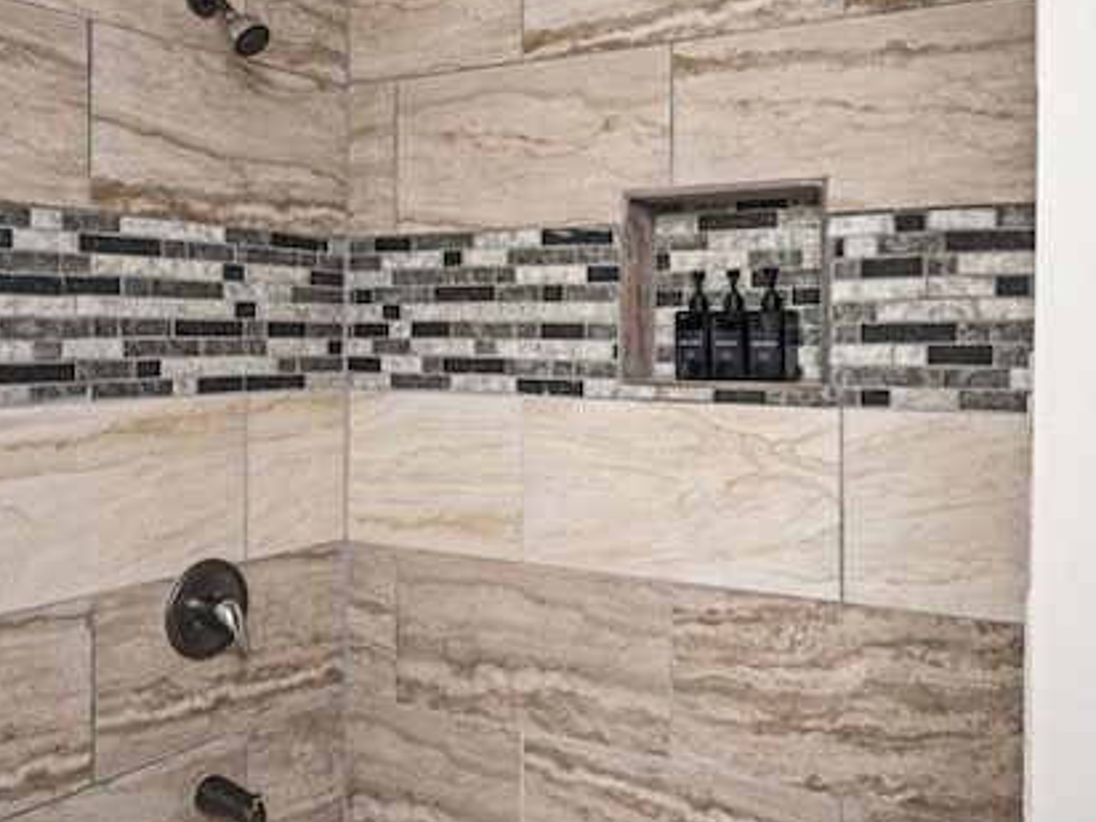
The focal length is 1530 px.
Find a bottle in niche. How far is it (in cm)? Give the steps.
Location: (772, 336)
Opposite edges: (770, 270), (775, 381)
Size in the image = sqrt((775 - 770)^2 + (381 - 270)^2) = 111 px
Real size ≈ 17.6 cm
Depth = focal length * real size / size in the image = 1530 * 17.6 / 111 = 242.6 cm
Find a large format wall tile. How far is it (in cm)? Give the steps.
Location: (868, 107)
Opposite edges: (677, 113), (1033, 102)
Size in the image = sqrt((1033 - 677)^2 + (113 - 102)^2) = 356 px
Real size ≈ 53.1 cm
Depth = focal length * real size / size in the image = 1530 * 53.1 / 356 = 228.2 cm
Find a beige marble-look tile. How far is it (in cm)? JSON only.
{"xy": [54, 504], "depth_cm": 227.9}
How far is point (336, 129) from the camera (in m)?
2.785
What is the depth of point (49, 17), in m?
2.280
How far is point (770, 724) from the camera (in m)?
2.339
